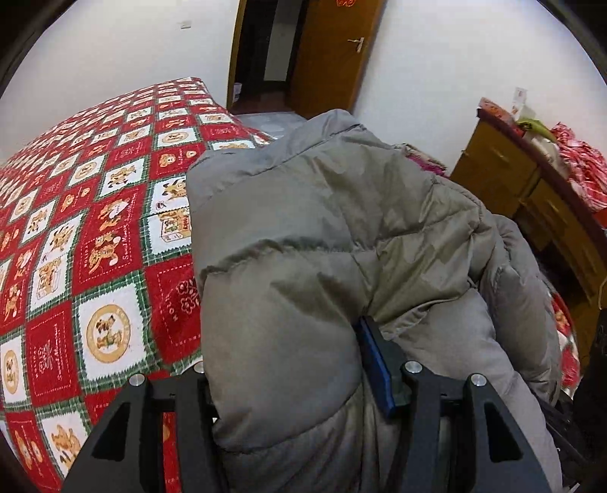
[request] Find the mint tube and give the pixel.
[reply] no mint tube in this image
